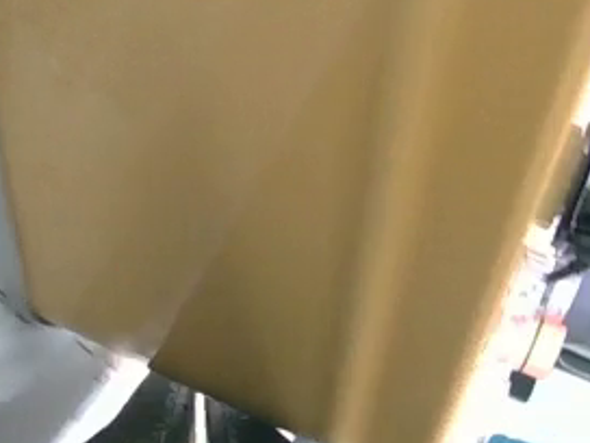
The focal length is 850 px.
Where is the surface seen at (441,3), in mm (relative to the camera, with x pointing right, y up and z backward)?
(10, 15, -63)

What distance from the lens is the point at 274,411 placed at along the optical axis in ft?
0.334

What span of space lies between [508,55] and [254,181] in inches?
1.05

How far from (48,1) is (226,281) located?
0.111 ft

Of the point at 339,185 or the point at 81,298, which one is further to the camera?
the point at 81,298

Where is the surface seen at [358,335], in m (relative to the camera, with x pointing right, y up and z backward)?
(0.006, -0.012, -0.088)

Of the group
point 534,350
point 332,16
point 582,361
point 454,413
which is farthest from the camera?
point 582,361

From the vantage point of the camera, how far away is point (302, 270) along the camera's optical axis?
0.085 metres

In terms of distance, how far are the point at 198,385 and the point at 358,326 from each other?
0.094 feet

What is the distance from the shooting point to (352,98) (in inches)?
2.78

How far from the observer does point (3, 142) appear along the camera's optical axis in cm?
9.0

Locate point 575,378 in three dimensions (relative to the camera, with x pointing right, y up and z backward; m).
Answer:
(1.007, -0.571, -3.151)

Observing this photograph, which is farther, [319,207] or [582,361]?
[582,361]

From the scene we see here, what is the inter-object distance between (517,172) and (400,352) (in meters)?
0.025

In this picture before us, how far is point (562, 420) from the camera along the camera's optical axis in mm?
3036

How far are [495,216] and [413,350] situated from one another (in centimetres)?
2.0

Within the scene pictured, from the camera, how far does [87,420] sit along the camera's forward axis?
5.67 inches

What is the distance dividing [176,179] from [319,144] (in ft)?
0.055

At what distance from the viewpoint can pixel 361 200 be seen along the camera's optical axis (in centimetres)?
7.7

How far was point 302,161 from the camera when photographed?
7.6 centimetres

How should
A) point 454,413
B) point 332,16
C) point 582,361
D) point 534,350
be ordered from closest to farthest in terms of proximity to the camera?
point 332,16 → point 454,413 → point 534,350 → point 582,361

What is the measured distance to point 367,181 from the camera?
75 millimetres

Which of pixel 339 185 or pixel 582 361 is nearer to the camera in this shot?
pixel 339 185
